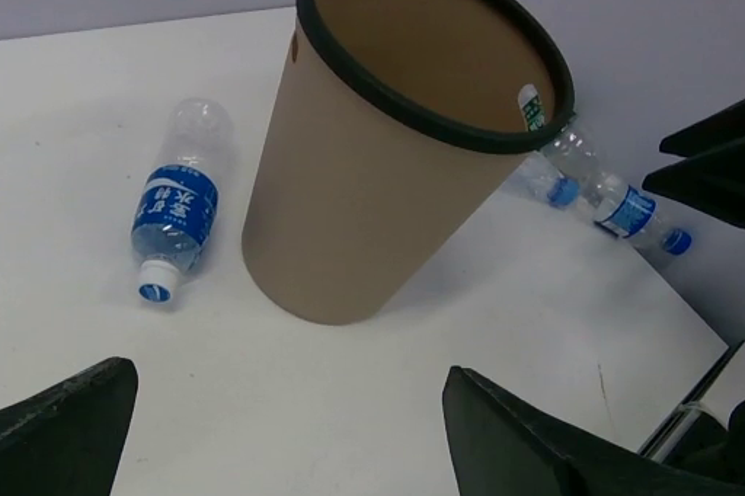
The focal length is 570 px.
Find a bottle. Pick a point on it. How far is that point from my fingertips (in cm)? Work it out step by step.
Where the fingertips would meet: at (286, 376), depth ≈ 14.9 cm
Bottle: at (175, 213), depth ≈ 45.9 cm
Forward = object depth - fingertip depth = 45.9 - 14.9 = 31.0 cm
Right of the fingertips ≈ -10.2 cm
Down from the fingertips ≈ -9.6 cm
Distance = √(forward² + right² + down²) = √(31.0² + (-10.2)² + (-9.6)²) = 34.0 cm
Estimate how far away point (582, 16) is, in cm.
73.3
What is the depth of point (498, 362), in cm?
56.3
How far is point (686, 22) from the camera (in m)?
0.65
